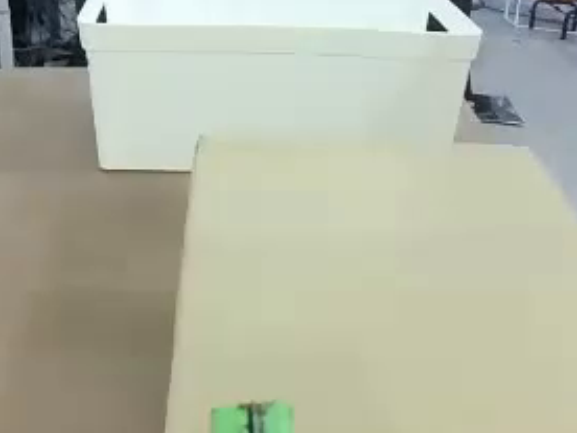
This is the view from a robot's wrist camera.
The camera sees the box near [406, 335] at a depth of 31.0 cm.
The segment joining the box near [406, 335] and the surface at [511, 90] has a length of 361.3 cm.
The vector from the surface at [356, 360] to the surface at [527, 74] has a length of 395.8 cm.
The surface at [132, 275] appears at a camera distance of 54.0 cm.
